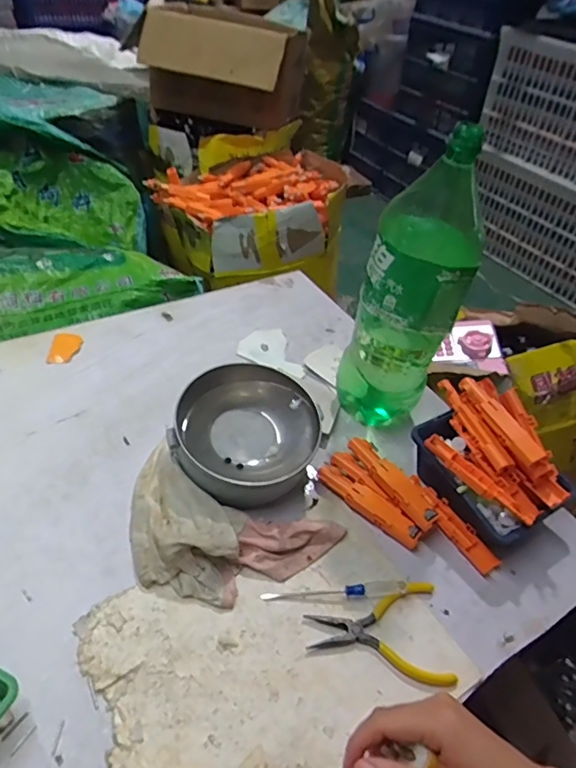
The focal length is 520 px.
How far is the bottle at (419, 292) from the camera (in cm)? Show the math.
Edges: (463, 121), (376, 426)
Actual span parallel to the image plane ≈ 34.0 cm
Span in the image = sqrt((463 - 376)^2 + (426 - 121)^2) = 317 px
Distance = focal length * actual span / span in the image = 520 * 34.0 / 317 = 55.8 cm
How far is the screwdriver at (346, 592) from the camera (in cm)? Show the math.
Edges: (260, 598), (405, 586)
Actual span parallel to the image plane ≈ 13.1 cm
Span in the image = sqrt((405 - 260)^2 + (598 - 586)^2) = 145 px
Distance = focal length * actual span / span in the image = 520 * 13.1 / 145 = 47.0 cm
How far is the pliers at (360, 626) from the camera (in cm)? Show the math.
Edges: (303, 616), (458, 682)
Actual span parallel to the image plane ≈ 14.3 cm
Span in the image = sqrt((458 - 303)^2 + (682 - 616)^2) = 168 px
Distance = focal length * actual span / span in the image = 520 * 14.3 / 168 = 44.3 cm
